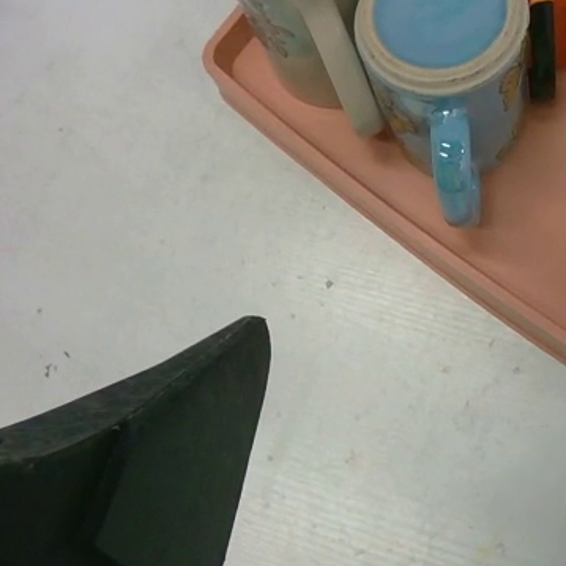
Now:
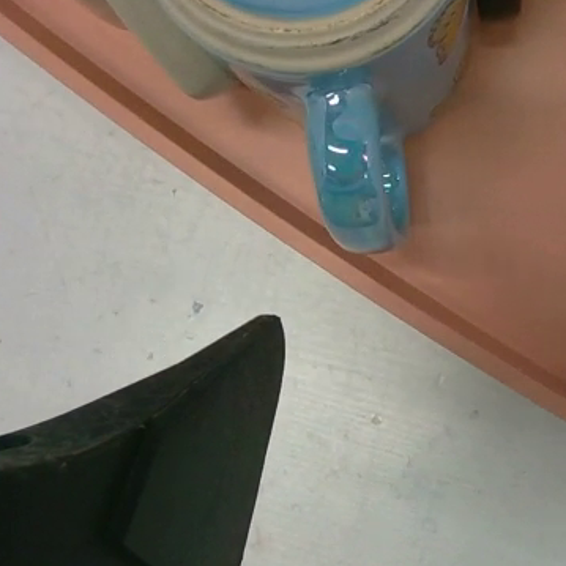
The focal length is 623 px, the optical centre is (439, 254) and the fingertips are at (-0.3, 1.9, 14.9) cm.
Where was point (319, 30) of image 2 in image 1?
[444, 74]
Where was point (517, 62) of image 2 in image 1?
[554, 133]
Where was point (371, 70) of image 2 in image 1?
[468, 100]
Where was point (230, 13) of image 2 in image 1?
[401, 64]
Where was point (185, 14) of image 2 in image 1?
[377, 65]
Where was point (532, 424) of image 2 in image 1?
[560, 381]
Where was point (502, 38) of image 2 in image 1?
[544, 117]
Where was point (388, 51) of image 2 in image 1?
[479, 87]
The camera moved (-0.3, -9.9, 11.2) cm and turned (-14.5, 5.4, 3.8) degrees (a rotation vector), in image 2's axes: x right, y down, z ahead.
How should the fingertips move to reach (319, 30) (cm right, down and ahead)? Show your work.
In image 1: (444, 74)
Lens distortion: small
Corrected for the turn = (444, 74) rotated by (14.5, -5.4, -3.8) degrees = (363, -114)
Disparity in y = -114 − 30 = -144 px
Pixels from centre = -114 − 254 = -368 px
Depth = (focal length × move down − pixels from centre × move ahead) ÷ disparity = (623 × (-9.9) − (-368) × 11.2) ÷ (-144) = (-6167.7 − (-4121.6)) ÷ (-144) = -2046.1 ÷ (-144) = 14.2 cm
Right of the camera = (x − centre x) × depth ÷ focal length = (319 − 439) × 14.2 ÷ 623 = -2.7 cm
Down from the camera = (y − centre y) × depth ÷ focal length = (30 − 254) × 14.2 ÷ 623 = -5.1 cm
From the fingertips = (right, down, depth) − fingertips = (-2.7, -5.1, 14.2) − (-0.3, 1.9, 14.9) = (-2.4, -7.0, -0.7) cm
Between the fingers? no
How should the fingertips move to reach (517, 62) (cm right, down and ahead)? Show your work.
In image 1: (554, 133)
Lens distortion: small
Corrected for the turn = (554, 133) rotated by (14.5, -5.4, -3.8) degrees = (487, -46)
Disparity in y = -46 − 62 = -108 px
Pixels from centre = -46 − 254 = -300 px
Depth = (focal length × move down − pixels from centre × move ahead) ÷ disparity = (623 × (-9.9) − (-300) × 11.2) ÷ (-108) = (-6167.7 − (-3360)) ÷ (-108) = -2807.7 ÷ (-108) = 26.0 cm
Right of the camera = (x − centre x) × depth ÷ focal length = (517 − 439) × 26.0 ÷ 623 = 3.3 cm
Down from the camera = (y − centre y) × depth ÷ focal length = (62 − 254) × 26.0 ÷ 623 = -8.0 cm
From the fingertips = (right, down, depth) − fingertips = (3.3, -8.0, 26.0) − (-0.3, 1.9, 14.9) = (3.6, -9.9, 11.1) cm
Between the fingers? no
